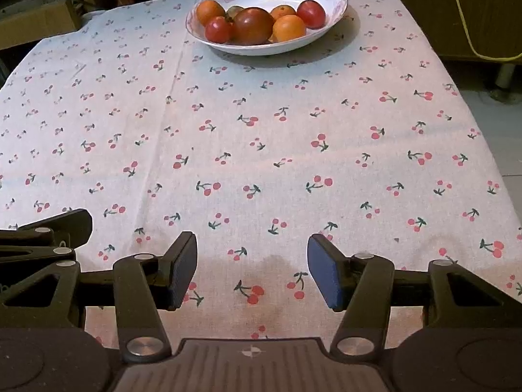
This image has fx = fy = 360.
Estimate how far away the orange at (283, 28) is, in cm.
37.1
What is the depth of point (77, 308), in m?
0.069
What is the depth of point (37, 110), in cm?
37.9
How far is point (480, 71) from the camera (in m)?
0.708
